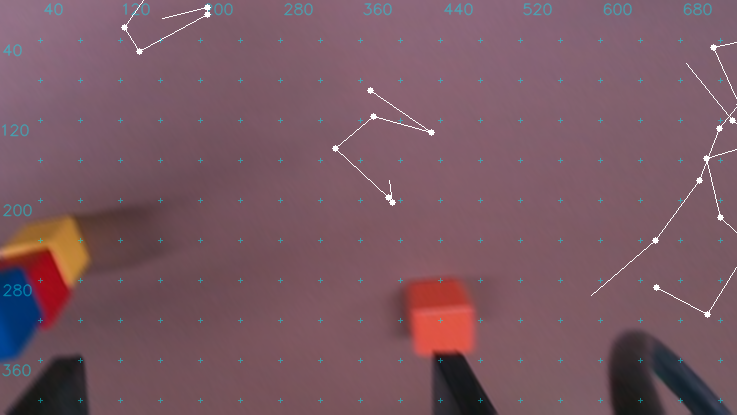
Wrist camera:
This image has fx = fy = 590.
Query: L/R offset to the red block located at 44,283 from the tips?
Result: left: 196 mm
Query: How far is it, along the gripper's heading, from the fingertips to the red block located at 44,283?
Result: 314 mm
